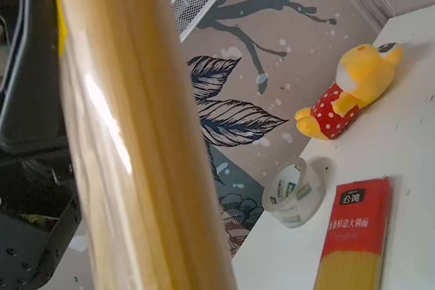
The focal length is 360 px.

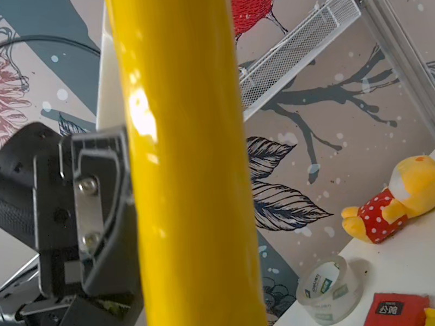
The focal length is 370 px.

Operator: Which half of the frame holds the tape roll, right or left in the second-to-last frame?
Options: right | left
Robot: right
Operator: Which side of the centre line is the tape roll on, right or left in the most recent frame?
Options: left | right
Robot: right
